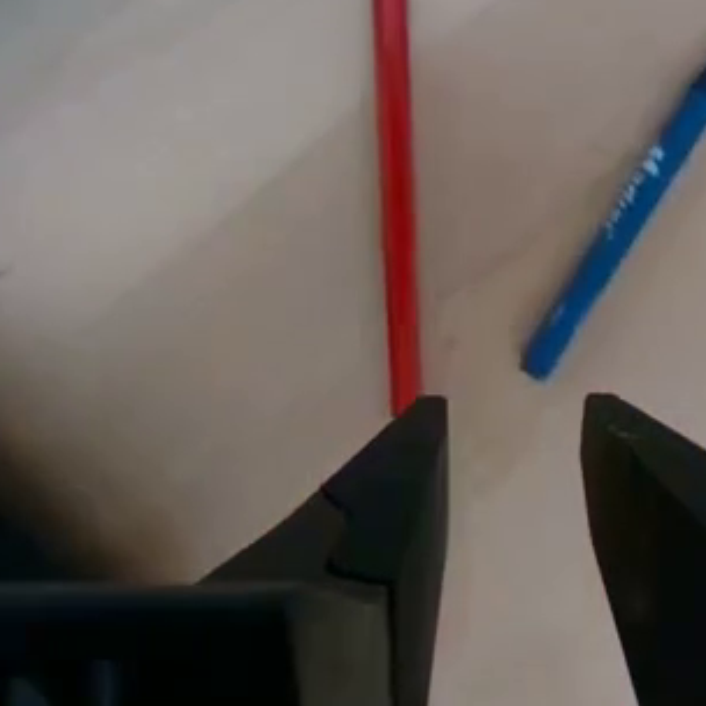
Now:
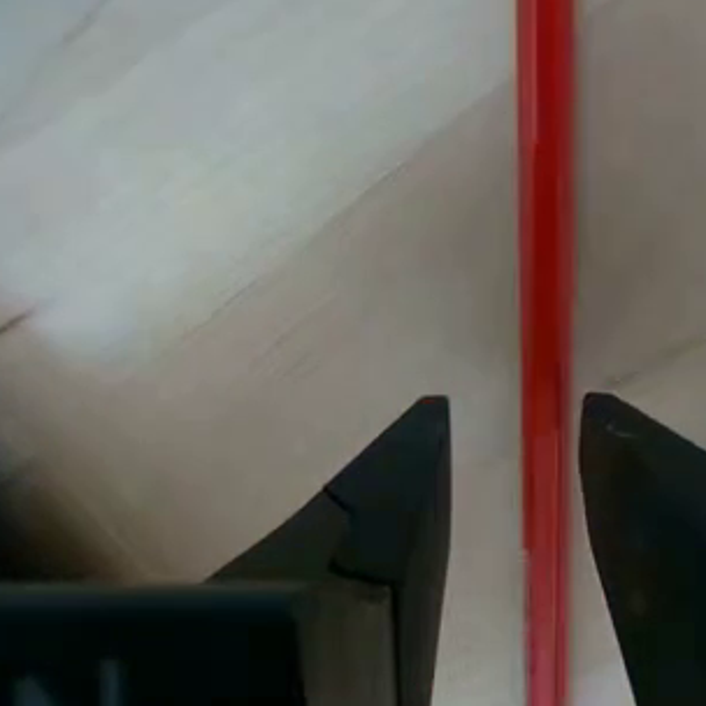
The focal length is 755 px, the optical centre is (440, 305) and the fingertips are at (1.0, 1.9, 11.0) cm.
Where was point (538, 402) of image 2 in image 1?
[401, 311]
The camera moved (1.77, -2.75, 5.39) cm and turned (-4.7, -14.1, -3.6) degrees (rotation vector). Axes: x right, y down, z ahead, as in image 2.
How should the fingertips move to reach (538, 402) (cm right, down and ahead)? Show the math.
In image 1: (401, 311)
Lens distortion: small
Without the rotation = (401, 311) rotated by (4.7, 14.1, 3.6) degrees = (591, 252)
Disparity in y = 252 - 402 = -150 px
Pixels from centre = 252 - 305 = -53 px
Depth = (focal length * move down - pixels from centre * move ahead) / disparity = (755 * (-2.75) - (-53) * 5.39) / (-150) = (-2076.25 - (-285.67)) / (-150) = -1790.58 / (-150) = 11.9 cm
Right of the camera = (x - centre x) * depth / focal length = (538 - 440) * 11.9 / 755 = 1.5 cm
Down from the camera = (y - centre y) * depth / focal length = (402 - 305) * 11.9 / 755 = 1.5 cm
Offset = (right, down, depth) - fingertips = (1.5, 1.5, 11.9) - (1.0, 1.9, 11.0) = (0.5, -0.4, 0.9) cm
Between the fingers? maybe
